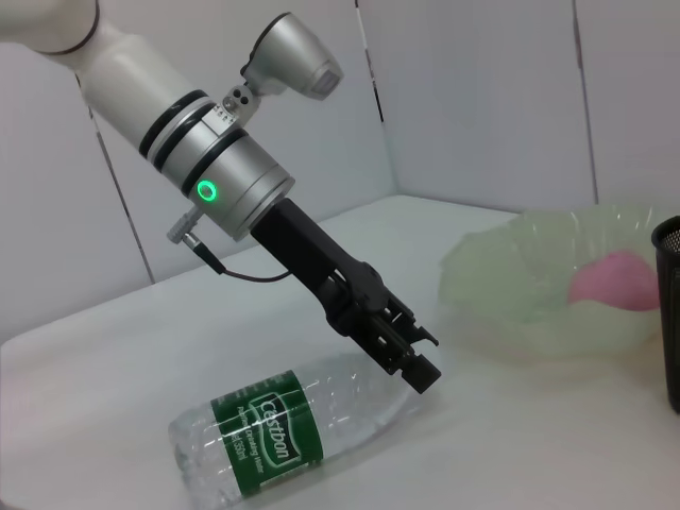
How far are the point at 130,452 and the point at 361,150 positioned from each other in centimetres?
62.3

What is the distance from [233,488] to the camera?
38.6 cm

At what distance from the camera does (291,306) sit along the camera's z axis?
0.693 meters

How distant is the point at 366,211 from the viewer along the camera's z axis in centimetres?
99.2

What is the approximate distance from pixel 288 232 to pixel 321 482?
0.156 metres

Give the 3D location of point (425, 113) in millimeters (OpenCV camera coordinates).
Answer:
(107, -197, 883)

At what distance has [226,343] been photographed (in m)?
0.638

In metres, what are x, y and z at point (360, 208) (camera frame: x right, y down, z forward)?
(0.021, -0.076, 1.016)

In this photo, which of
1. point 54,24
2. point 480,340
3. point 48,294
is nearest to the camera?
point 54,24

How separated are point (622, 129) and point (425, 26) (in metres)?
0.308

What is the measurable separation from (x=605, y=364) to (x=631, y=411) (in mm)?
58

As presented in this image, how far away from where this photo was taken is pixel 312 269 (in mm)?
388

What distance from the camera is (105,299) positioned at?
2.884 feet

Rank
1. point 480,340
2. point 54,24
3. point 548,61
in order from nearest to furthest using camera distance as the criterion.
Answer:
point 54,24
point 480,340
point 548,61

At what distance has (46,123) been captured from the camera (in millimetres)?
801

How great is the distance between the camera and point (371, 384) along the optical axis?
428mm

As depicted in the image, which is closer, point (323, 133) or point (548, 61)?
point (548, 61)

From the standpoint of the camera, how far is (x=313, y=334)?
61.1 centimetres

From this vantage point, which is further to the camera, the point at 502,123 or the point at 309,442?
the point at 502,123

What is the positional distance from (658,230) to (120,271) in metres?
0.706

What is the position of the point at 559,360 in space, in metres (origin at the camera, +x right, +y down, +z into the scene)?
(0.153, 0.075, 0.466)

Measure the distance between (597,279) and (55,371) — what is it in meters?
0.538

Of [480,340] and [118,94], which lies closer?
[118,94]
